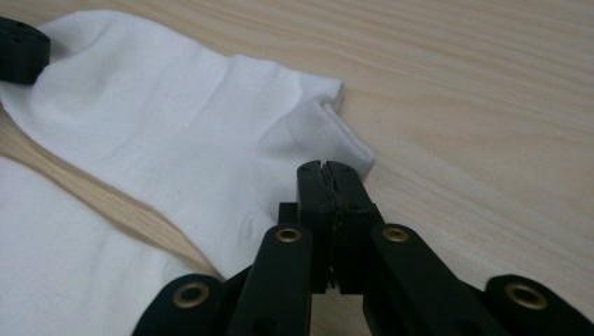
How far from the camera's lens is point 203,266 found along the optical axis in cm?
8.9

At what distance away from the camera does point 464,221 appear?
108mm

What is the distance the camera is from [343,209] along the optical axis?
2.97 inches

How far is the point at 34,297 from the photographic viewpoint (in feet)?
0.356

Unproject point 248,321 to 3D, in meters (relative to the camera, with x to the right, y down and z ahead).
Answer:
(-0.008, 0.025, 0.049)

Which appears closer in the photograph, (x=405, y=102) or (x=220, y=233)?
(x=220, y=233)

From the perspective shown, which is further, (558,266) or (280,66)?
(280,66)

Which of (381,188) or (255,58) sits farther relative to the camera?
(255,58)

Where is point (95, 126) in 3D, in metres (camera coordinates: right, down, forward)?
(-0.093, -0.019, 0.141)

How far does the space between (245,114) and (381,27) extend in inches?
3.51

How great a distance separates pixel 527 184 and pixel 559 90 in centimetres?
5.1

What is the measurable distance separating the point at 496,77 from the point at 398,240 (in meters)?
0.110

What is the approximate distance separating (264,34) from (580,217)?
0.514ft

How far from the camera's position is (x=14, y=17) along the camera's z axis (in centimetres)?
18.8

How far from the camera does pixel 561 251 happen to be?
101 mm

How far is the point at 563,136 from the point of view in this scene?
120 mm

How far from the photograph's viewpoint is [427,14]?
0.158 m

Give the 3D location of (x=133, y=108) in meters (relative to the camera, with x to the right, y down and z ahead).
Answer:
(-0.077, -0.028, 0.143)

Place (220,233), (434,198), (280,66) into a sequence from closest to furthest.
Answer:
(220,233)
(434,198)
(280,66)

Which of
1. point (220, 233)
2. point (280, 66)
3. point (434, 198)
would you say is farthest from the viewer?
point (280, 66)

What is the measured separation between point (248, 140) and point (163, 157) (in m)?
0.032

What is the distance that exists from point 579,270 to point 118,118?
0.189 meters

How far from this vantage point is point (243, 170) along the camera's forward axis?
0.106 metres
